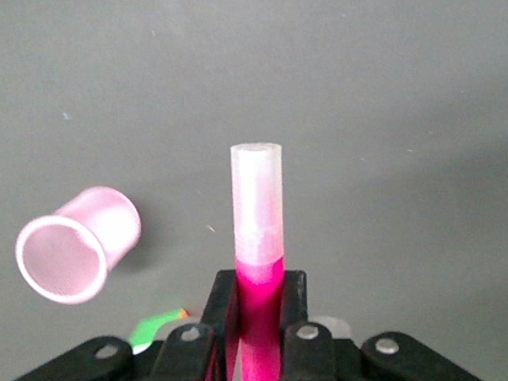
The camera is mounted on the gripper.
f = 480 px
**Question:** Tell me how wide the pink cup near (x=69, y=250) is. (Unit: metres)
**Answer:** 0.088 metres

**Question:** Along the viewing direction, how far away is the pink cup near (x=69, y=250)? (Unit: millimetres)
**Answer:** 494 millimetres

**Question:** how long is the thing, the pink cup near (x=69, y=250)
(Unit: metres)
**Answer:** 0.125 metres

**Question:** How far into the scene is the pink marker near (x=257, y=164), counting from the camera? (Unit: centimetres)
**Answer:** 14.5 centimetres

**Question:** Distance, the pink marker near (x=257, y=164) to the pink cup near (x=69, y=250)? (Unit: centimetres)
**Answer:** 42.7 centimetres

